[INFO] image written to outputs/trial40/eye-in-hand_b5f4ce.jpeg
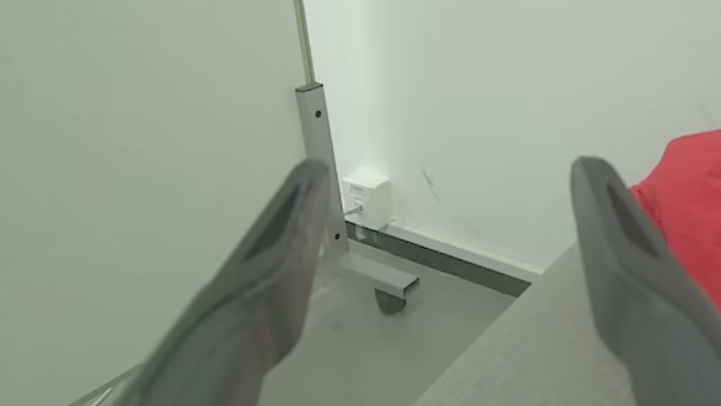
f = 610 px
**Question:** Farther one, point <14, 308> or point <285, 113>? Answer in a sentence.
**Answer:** Out of point <14, 308> and point <285, 113>, the one further from the camera is point <285, 113>.

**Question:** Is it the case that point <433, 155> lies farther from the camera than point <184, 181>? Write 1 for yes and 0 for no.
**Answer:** 1

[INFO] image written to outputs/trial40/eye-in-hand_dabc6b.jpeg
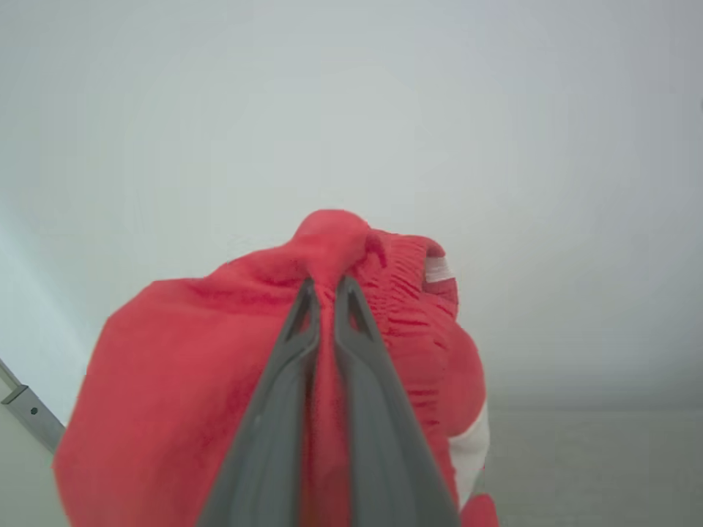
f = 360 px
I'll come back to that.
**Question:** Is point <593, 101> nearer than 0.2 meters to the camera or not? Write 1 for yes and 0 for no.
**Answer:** 0

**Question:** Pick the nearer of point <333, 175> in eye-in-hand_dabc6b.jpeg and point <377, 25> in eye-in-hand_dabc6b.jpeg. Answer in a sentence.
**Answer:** Checking point <333, 175> in eye-in-hand_dabc6b.jpeg against point <377, 25> in eye-in-hand_dabc6b.jpeg, the one with less depth is point <377, 25> in eye-in-hand_dabc6b.jpeg.

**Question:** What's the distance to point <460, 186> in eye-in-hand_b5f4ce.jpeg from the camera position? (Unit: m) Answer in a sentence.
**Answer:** The depth of point <460, 186> in eye-in-hand_b5f4ce.jpeg is 1.012 meters.

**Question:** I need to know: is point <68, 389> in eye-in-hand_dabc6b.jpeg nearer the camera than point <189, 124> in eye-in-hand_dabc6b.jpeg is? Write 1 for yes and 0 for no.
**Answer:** 0

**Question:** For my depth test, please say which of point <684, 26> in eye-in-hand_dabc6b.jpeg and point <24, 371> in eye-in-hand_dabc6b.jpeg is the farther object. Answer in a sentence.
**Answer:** Ranking point <684, 26> in eye-in-hand_dabc6b.jpeg and point <24, 371> in eye-in-hand_dabc6b.jpeg by depth, the farther comes out as point <24, 371> in eye-in-hand_dabc6b.jpeg.

